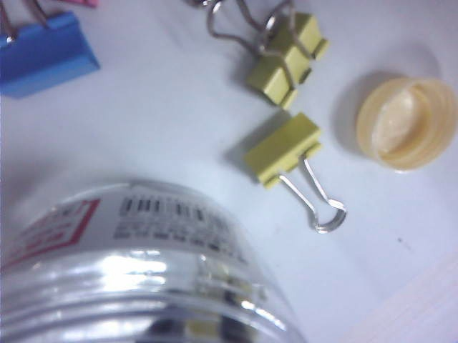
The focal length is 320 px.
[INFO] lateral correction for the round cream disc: right
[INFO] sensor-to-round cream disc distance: 12 cm
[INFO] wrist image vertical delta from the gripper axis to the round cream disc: 4 cm up
